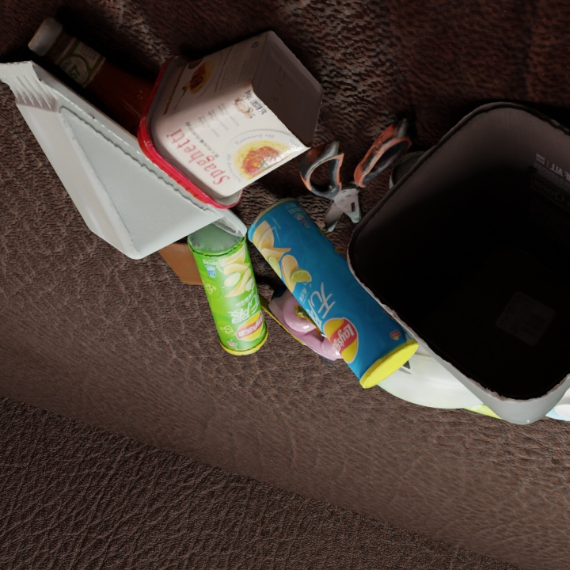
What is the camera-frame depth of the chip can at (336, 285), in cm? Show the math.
Edges: (267, 208), (395, 372)
True size parallel to the image plane ≈ 21.8 cm
Apparent size = √((395 - 267)² + (372 - 208)²) = 208 px
Focal length ≈ 730 px
Depth = focal length · true size / apparent size = 730 · 21.8 / 208 = 76.5 cm
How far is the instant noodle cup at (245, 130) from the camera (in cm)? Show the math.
Edges: (165, 162), (299, 60)
True size parallel to the image plane ≈ 14.4 cm
Apparent size = √((299 - 165)² + (162 - 60)²) = 168 px
Depth = focal length · true size / apparent size = 730 · 14.4 / 168 = 62.6 cm
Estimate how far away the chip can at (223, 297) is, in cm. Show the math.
Edges: (210, 224), (252, 353)
True size parallel to the image plane ≈ 17.8 cm
Apparent size = √((252 - 210)² + (353 - 224)²) = 136 px
Depth = focal length · true size / apparent size = 730 · 17.8 / 136 = 95.5 cm
